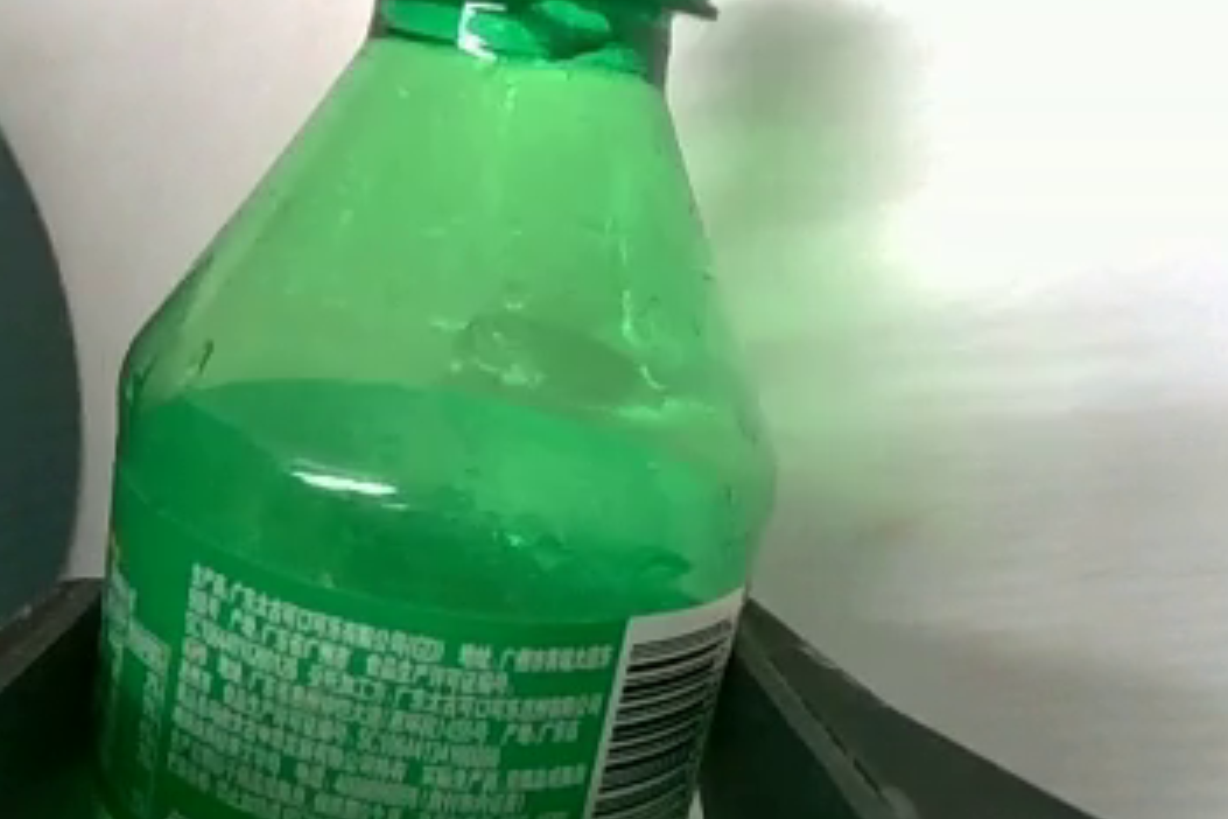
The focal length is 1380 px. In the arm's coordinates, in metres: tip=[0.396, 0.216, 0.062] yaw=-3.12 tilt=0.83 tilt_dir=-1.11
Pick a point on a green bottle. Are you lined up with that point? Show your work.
Green bottle: at (432, 642)
Going straight down, the gripper lands at: (408, 635)
Offset right in the picture ≈ 0.023 m
Offset up in the picture ≈ 0.013 m
Picture right, in the arm's axes = (cos(yaw), sin(yaw)) = (cos(-3.12), sin(-3.12)) = (-1.000, -0.022)
Picture up, in the arm's axes = (-sin(yaw), cos(yaw)) = (0.022, -1.000)
Move = offset right × picture right + offset up × picture up = 0.023 × (-1.000, -0.022) + 0.013 × (0.022, -1.000) = (-0.023, -0.014) m
Goal = tip + move = (0.396, 0.216) + (-0.023, -0.014) = (0.373, 0.202) m
Length of the move = √((-0.023)² + (-0.014)²) = 0.027 m
Lined up (within 0.02 m)? 0.027 ≥ 0.02, so no
